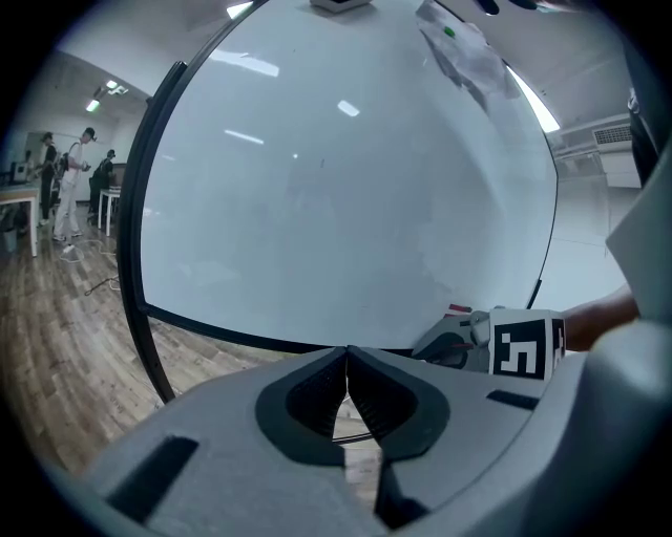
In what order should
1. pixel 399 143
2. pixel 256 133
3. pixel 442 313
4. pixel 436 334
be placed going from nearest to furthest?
1. pixel 256 133
2. pixel 399 143
3. pixel 436 334
4. pixel 442 313

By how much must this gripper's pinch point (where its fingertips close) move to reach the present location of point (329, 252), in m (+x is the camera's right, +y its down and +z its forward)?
(-0.022, -0.072, 0.060)

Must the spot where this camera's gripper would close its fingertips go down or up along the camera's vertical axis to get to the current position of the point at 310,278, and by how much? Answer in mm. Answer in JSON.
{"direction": "up", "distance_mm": 43}

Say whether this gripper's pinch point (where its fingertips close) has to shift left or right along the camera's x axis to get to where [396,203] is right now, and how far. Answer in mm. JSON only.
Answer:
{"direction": "right", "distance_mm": 55}

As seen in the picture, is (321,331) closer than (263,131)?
No

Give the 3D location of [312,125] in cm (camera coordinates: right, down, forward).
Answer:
(-3.0, -14.5, 12.6)

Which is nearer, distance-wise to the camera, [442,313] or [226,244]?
[226,244]

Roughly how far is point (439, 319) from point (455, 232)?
0.154 metres

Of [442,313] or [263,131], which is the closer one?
[263,131]

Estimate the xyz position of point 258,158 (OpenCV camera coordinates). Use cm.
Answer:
(-8.0, -10.6, 12.5)

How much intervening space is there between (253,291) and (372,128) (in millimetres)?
223

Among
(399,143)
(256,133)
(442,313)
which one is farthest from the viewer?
(442,313)

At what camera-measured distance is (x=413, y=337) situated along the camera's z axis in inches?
9.72

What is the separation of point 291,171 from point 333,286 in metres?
0.131

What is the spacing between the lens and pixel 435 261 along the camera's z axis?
21.2cm

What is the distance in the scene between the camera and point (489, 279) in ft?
0.889

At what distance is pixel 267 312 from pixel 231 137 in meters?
0.191

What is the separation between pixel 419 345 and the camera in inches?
9.22

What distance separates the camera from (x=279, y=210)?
14.5 cm

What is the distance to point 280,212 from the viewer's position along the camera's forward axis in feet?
0.479

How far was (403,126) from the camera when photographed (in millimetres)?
144

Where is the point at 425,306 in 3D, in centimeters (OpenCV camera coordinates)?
(13.3, 6.0, 23.3)

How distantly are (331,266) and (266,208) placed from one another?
0.091 meters

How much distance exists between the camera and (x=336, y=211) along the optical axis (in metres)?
0.159

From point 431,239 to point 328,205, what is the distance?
0.475 ft

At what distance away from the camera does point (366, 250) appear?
0.180 m

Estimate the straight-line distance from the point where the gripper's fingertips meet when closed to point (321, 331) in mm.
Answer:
99
